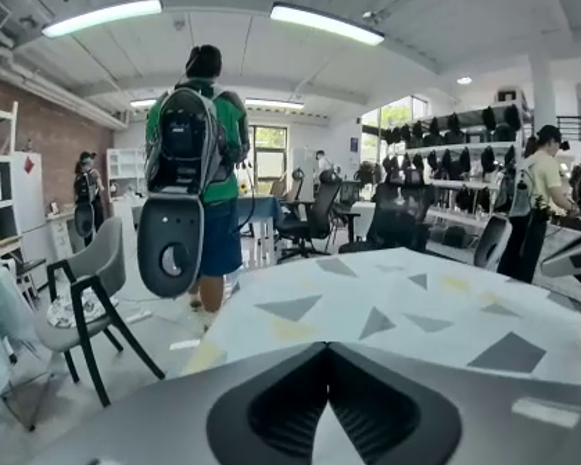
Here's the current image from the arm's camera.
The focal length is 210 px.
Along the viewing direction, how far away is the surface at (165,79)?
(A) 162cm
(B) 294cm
(B)
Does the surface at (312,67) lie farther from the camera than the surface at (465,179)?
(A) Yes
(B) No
(A)
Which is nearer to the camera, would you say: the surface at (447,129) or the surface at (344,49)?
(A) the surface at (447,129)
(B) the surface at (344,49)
(A)
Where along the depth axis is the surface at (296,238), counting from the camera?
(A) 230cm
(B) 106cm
(A)
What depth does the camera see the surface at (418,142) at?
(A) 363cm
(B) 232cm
(B)
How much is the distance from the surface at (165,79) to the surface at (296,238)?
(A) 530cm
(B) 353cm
(B)
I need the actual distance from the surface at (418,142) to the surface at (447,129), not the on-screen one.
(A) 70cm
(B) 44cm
(B)
